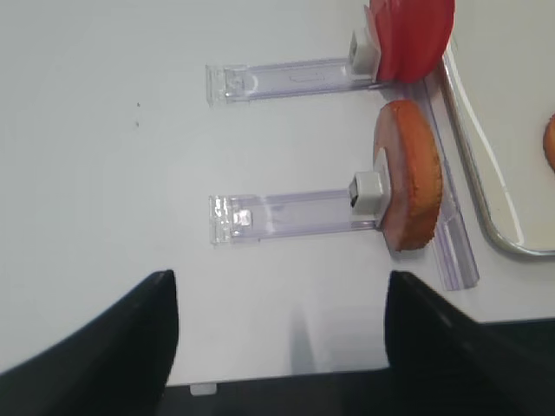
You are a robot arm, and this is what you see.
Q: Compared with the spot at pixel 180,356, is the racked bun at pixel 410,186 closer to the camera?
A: Yes
